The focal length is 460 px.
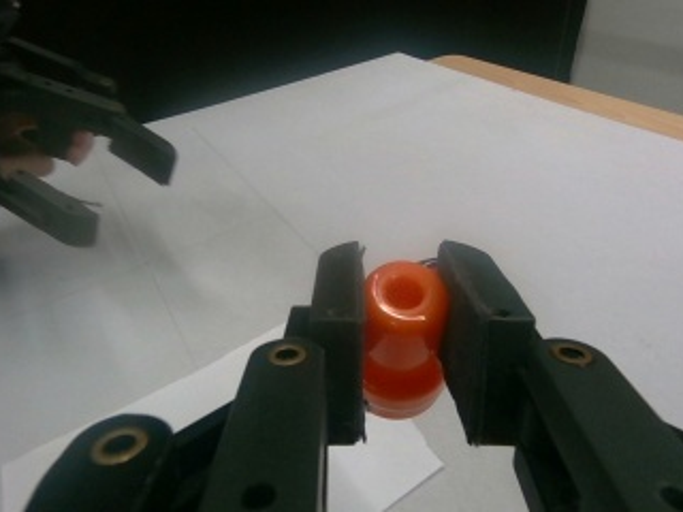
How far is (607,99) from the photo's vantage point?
0.48 meters

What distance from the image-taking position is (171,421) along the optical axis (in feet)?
0.68

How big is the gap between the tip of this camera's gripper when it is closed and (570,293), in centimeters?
16.7

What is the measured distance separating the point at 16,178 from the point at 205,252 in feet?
0.38

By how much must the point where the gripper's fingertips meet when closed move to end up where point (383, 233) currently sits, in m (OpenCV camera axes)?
(0.014, -0.023, 0.188)

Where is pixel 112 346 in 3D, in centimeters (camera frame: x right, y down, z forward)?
(-12.1, 4.8, 24.8)

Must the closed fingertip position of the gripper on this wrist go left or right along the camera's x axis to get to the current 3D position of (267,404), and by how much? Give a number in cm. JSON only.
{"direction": "left", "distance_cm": 2.3}

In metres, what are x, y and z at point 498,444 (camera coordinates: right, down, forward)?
(0.027, 0.033, 0.078)

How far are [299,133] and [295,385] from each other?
392mm

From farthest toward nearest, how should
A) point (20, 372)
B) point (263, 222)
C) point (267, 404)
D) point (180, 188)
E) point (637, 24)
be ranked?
point (637, 24), point (180, 188), point (263, 222), point (20, 372), point (267, 404)

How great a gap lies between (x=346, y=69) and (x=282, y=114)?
13.7 centimetres

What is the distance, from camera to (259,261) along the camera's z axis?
0.29 metres

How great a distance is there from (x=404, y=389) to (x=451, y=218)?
0.736 feet

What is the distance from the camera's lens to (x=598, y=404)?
58 mm

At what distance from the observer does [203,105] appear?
1.929 ft

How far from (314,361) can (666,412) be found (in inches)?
7.16

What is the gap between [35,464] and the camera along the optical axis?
0.652 feet

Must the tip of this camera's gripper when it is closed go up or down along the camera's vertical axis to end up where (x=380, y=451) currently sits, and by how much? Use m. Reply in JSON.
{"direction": "down", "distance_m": 0.070}

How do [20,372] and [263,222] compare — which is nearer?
[20,372]

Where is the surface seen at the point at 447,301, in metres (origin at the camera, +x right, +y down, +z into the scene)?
(0.021, 0.009, 0.092)

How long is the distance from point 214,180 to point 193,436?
0.34m

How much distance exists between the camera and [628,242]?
266mm

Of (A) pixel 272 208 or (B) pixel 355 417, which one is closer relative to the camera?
(B) pixel 355 417

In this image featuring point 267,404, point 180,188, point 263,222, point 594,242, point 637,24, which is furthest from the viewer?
point 637,24

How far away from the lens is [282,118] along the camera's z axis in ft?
1.52

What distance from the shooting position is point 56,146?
10.23 inches

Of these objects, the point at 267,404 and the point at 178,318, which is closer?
the point at 267,404
